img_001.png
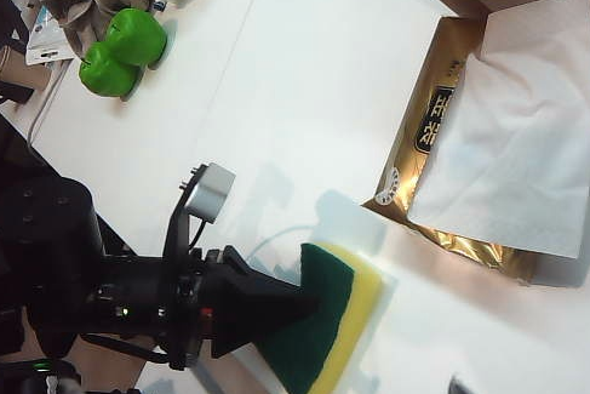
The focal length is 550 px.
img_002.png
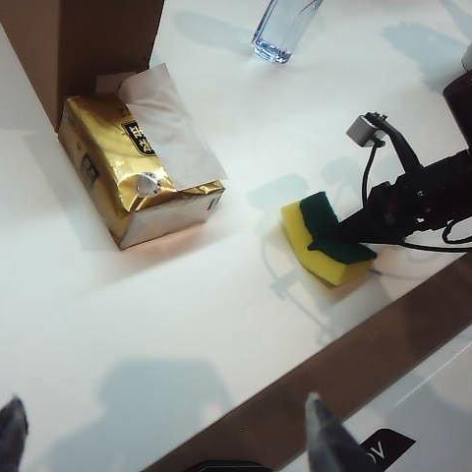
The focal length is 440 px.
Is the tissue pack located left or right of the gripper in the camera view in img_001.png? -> right
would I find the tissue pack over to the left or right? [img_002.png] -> left
